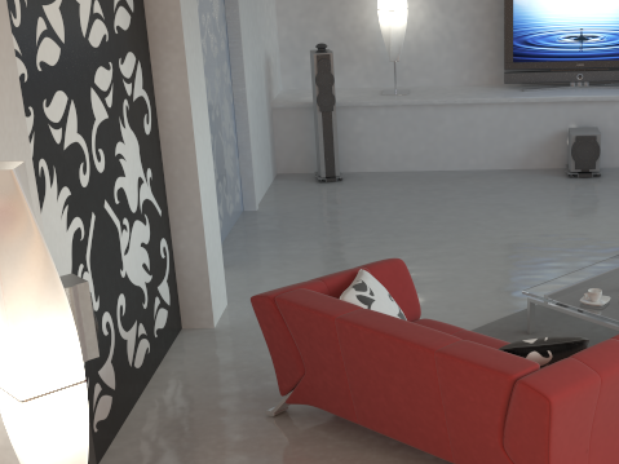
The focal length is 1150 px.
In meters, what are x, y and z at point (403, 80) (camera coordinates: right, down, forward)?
(0.88, -1.40, 10.76)

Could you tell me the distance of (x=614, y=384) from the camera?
4566mm

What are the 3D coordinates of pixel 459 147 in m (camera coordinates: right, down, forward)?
(1.34, -0.75, 10.27)

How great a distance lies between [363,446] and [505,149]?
5299 millimetres

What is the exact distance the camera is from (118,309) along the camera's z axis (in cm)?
586

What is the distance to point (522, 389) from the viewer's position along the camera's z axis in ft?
14.2

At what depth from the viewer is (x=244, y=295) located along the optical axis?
298 inches

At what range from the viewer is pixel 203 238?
271 inches

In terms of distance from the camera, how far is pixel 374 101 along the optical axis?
10.2 m

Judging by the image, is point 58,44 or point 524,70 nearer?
point 58,44

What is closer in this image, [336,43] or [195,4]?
[195,4]

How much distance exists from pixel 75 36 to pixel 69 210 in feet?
2.63

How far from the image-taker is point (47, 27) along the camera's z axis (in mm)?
5058

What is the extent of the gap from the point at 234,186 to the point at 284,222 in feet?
1.61

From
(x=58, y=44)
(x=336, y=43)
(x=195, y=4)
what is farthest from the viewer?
(x=336, y=43)

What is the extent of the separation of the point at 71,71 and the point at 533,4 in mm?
5838

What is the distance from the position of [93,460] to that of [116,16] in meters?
2.36

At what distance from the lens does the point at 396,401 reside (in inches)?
197

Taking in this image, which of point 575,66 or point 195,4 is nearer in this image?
point 195,4

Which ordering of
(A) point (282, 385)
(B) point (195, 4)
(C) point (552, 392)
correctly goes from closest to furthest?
1. (C) point (552, 392)
2. (A) point (282, 385)
3. (B) point (195, 4)

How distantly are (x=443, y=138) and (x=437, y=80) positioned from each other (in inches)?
28.7

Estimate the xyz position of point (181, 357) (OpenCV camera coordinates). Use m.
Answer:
(-0.73, 0.72, 6.64)

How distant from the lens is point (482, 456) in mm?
4723
